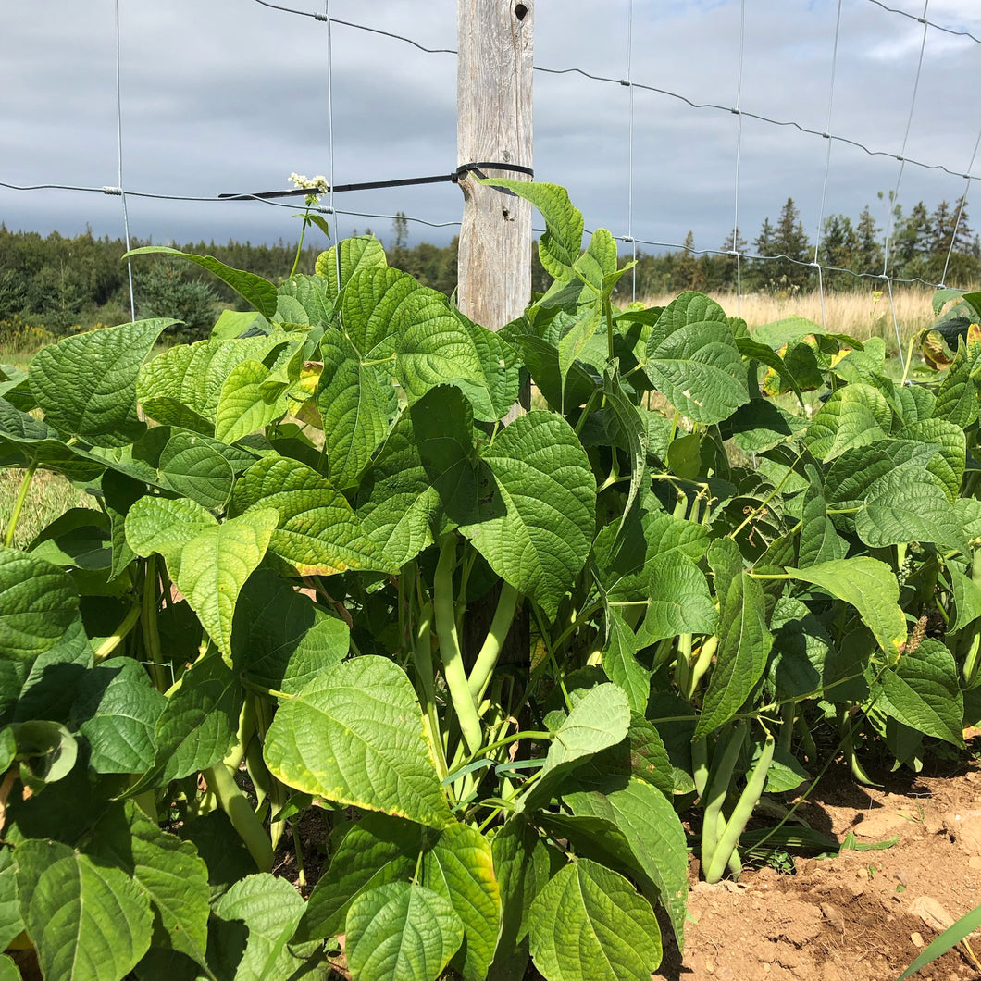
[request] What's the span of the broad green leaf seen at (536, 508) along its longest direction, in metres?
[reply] Estimated 0.124 m.
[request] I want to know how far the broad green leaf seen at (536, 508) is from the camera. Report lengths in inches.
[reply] 32.1 in, roughly.
